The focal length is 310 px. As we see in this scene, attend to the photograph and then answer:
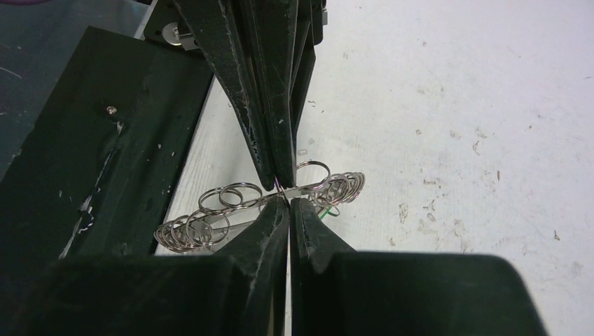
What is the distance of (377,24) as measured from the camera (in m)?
0.399

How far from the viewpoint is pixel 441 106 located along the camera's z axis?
0.375 m

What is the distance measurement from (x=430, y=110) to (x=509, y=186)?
128mm

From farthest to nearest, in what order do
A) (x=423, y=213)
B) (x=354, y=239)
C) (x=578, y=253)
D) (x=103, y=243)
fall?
(x=578, y=253) > (x=423, y=213) > (x=354, y=239) > (x=103, y=243)

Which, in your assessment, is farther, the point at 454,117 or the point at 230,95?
the point at 454,117

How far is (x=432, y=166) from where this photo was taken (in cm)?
34.4

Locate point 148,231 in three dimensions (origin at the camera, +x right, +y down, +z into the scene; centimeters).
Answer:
(-12.7, 5.6, 26.3)

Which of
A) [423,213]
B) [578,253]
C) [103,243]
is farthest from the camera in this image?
[578,253]

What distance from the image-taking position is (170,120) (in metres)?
0.298

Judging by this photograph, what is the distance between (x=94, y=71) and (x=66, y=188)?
12.0 cm

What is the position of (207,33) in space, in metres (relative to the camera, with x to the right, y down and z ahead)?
(-0.031, -0.048, 0.108)

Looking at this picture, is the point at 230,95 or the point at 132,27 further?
the point at 132,27

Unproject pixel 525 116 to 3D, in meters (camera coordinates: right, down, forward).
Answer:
(0.306, -0.067, 0.399)

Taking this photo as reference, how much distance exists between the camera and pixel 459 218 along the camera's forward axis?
329 mm

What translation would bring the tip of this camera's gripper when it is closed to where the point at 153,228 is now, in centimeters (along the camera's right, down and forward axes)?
(-12.0, 3.5, 11.5)

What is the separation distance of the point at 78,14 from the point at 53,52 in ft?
0.169

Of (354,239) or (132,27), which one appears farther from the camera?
(132,27)

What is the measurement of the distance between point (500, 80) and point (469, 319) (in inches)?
19.00

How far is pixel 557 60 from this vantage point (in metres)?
0.449

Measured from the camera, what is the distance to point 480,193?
0.345 m

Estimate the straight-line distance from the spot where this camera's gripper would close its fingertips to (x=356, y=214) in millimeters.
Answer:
173

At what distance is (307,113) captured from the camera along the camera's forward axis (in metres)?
0.334

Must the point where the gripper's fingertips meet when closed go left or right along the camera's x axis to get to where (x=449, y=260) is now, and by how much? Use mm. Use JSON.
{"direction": "right", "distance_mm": 20}

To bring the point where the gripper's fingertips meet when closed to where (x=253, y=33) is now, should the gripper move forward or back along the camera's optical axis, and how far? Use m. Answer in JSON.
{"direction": "back", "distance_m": 0.041}

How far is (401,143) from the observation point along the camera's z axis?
0.345m

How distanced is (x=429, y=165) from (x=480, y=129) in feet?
0.319

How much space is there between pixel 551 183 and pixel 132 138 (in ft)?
1.575
